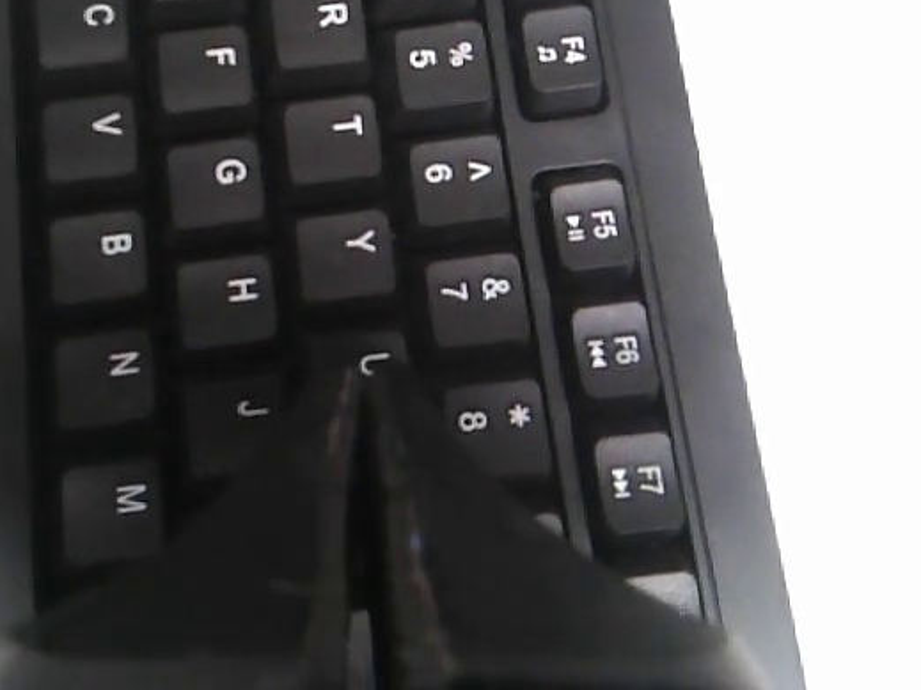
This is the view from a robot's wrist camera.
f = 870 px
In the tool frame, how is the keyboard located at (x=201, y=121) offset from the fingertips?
1.0 in to the left, 1.6 in up, 1.6 in forward.
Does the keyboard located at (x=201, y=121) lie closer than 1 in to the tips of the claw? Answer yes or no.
No.
